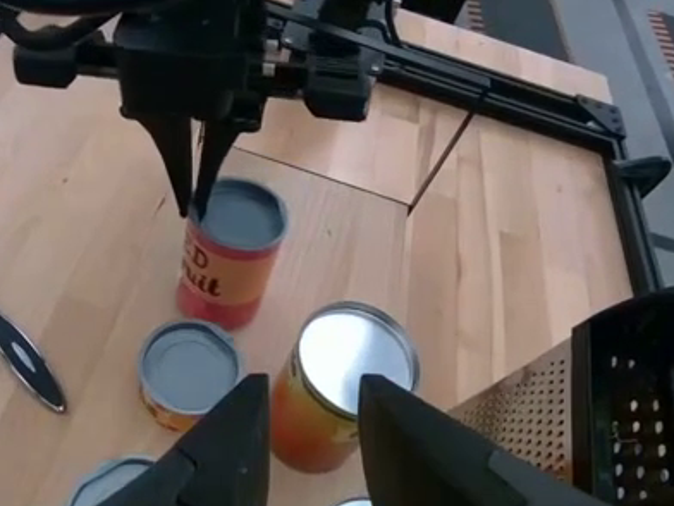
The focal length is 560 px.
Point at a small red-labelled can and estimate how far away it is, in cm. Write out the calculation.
Position in the image: (232, 240)
Edges: (185, 237), (272, 266)
Size in pixels = sqrt((272 - 185)**2 + (266 - 237)**2) = 92 px
Real size ~ 5.7 cm
Distance = focal length * real size / size in pixels = 560 * 5.7 / 92 = 34.7 cm
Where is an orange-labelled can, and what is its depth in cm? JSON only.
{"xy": [355, 345], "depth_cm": 30.0}
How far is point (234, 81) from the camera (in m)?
0.23
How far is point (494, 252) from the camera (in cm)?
56.6
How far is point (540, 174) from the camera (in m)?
0.65
